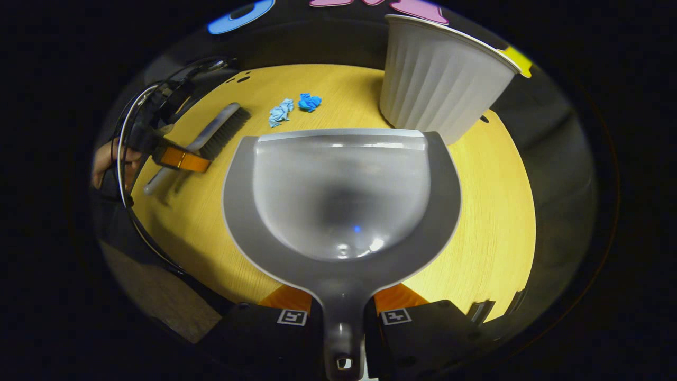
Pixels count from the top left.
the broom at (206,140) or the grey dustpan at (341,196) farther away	broom
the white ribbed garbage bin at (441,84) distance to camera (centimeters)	14
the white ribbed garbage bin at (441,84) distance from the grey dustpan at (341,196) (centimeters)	20
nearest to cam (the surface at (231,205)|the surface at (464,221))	surface at (231,205)
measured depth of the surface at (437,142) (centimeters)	15
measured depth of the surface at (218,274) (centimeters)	17
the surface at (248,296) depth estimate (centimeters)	16
